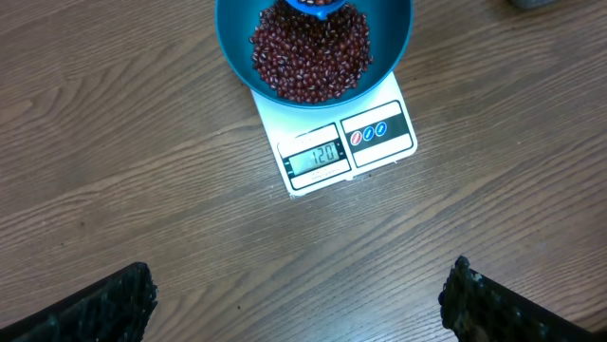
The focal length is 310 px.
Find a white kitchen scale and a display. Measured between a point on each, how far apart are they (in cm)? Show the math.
White kitchen scale: at (340, 141), depth ≈ 33.7 cm
Display: at (321, 156), depth ≈ 33.9 cm
Difference across the image ≈ 2.6 cm
Depth difference = 33.9 - 33.7 = 0.2 cm
Straight-line distance = √(difference across the image² + depth difference²) = √(2.6² + 0.2²) = 2.6 cm
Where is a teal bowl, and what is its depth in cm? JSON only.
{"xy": [389, 13], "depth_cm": 29.3}
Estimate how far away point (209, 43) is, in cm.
36.4
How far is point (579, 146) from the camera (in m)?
0.351
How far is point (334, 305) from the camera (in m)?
0.349
